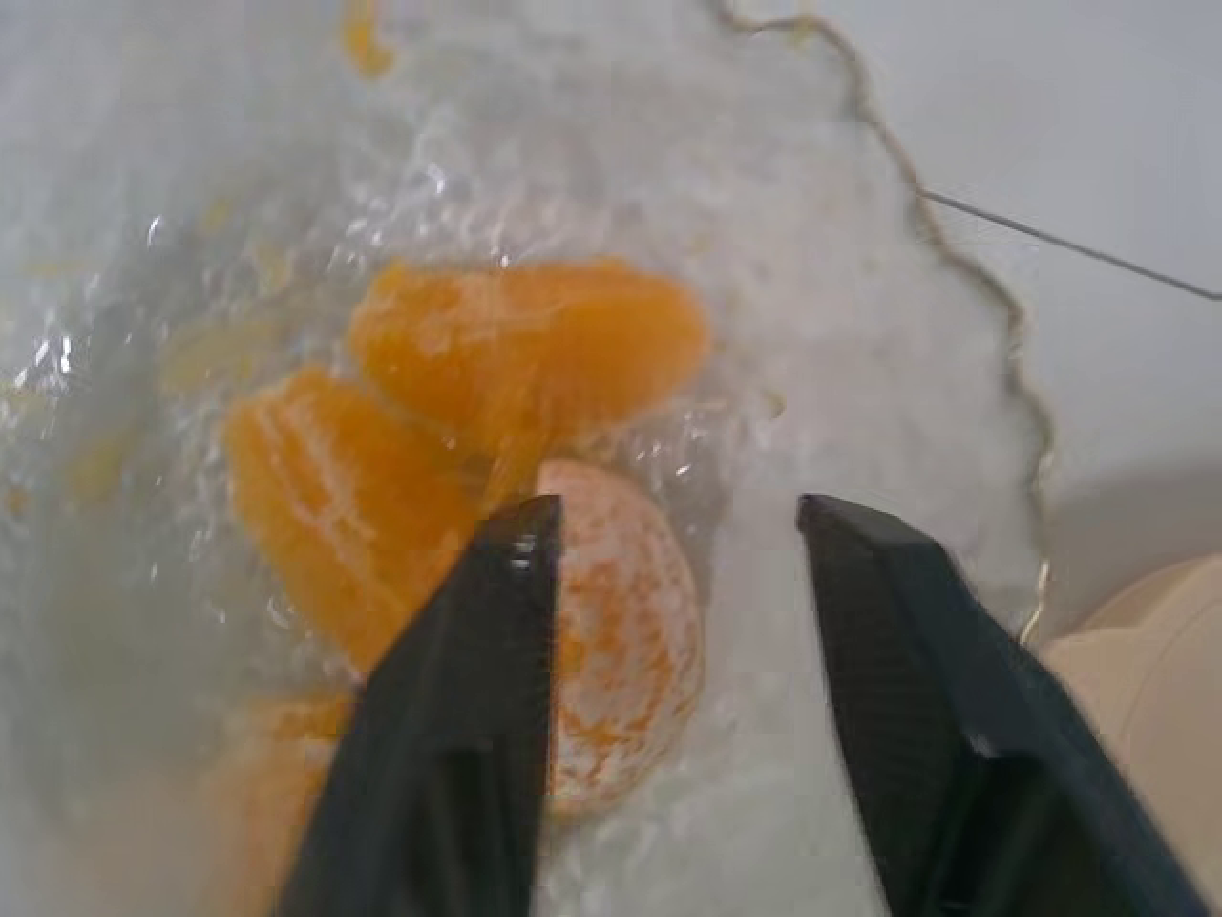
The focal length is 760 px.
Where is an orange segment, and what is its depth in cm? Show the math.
Pixel: (346, 495)
Edges: (273, 566), (411, 429)
Size in pixels = sqrt((411 - 273)^2 + (566 - 429)^2) = 194 px
Real size ≈ 3.3 cm
Distance = focal length * real size / size in pixels = 760 * 3.3 / 194 = 12.9 cm
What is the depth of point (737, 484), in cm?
15.4
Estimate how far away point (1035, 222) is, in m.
0.18
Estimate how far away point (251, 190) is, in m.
0.15
